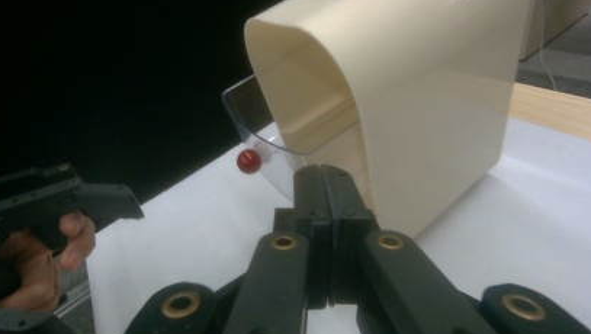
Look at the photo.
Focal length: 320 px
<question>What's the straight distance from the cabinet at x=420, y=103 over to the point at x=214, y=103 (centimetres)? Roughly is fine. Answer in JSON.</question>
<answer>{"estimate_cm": 90}</answer>
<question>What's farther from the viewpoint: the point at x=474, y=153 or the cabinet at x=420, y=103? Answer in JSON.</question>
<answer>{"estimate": "point at x=474, y=153"}</answer>
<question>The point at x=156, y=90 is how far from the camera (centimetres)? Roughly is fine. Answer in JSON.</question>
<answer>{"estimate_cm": 88}</answer>
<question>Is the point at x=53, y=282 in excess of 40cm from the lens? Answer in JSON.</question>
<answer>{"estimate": false}</answer>
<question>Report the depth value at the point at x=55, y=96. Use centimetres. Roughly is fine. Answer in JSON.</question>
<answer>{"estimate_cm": 75}</answer>
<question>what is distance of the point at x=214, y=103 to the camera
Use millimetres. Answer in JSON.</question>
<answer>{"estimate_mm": 1005}</answer>
